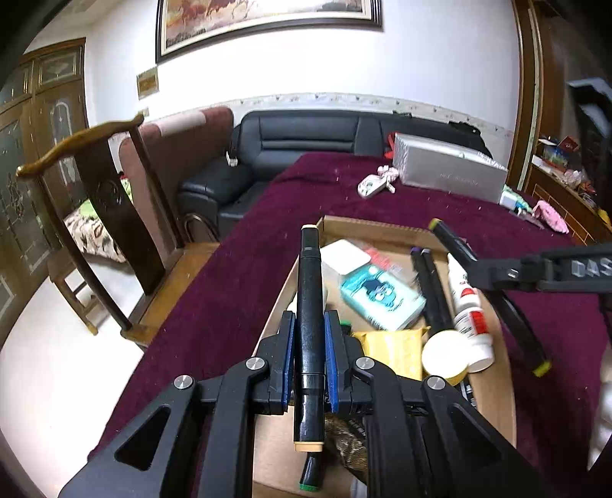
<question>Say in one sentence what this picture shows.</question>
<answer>A black gripper holds a dark marker-like stick above a shallow box of small items on a cloth-covered table in a living room.</answer>
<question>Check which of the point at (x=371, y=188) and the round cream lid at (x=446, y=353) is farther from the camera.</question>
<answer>the point at (x=371, y=188)</answer>
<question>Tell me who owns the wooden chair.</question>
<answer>The photo can't show that.</answer>
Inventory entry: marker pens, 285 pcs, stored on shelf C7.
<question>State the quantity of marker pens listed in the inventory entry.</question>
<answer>285 pcs</answer>
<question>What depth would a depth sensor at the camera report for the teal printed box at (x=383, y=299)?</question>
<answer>202 millimetres</answer>
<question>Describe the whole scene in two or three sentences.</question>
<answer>In the foreground, a black robotic gripper grips a dark pen-shaped object over an open box holding markers, a blue and white packet and other small things. The box sits on a table with a dark purplish-red cloth, next to a wooden chair. Behind it are a black sofa, a white wall with a framed picture, and wooden doors on the left.</answer>
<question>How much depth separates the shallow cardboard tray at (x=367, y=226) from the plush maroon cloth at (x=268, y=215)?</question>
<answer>79 millimetres</answer>
